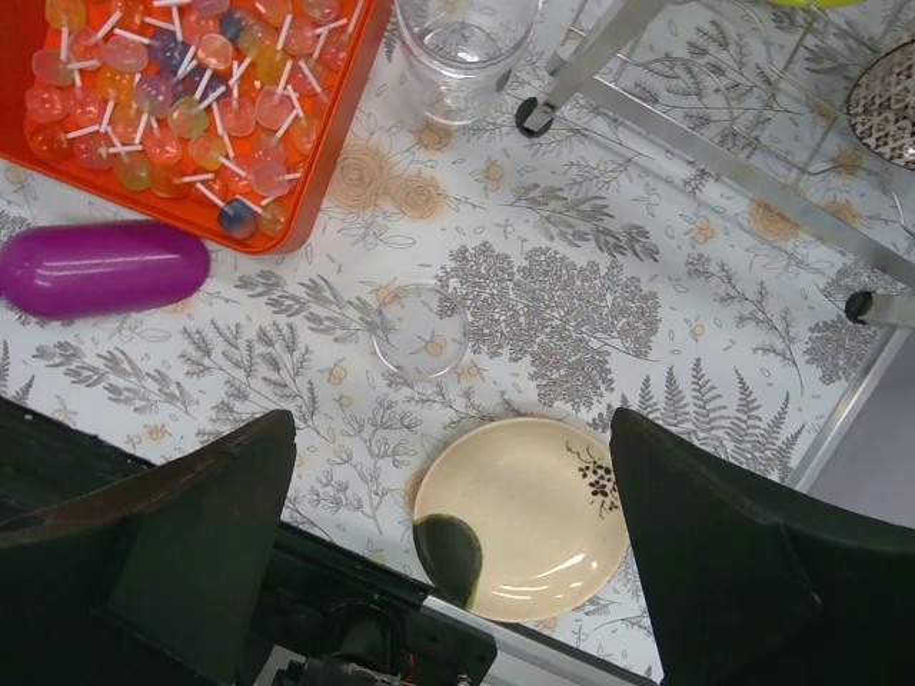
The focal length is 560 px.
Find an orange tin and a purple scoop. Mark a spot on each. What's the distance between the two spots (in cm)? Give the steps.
Orange tin: pixel (26, 35), depth ≈ 31.9 cm
Purple scoop: pixel (62, 272), depth ≈ 32.5 cm
Offset in the image plane ≈ 13.6 cm
Depth offset = 32.5 - 31.9 = 0.6 cm
Straight-line distance = √(offset in the image plane² + depth offset²) = √(13.6² + 0.6²) = 13.6 cm
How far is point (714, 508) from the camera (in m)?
0.09
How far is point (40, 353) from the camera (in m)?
0.37
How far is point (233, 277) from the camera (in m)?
0.36
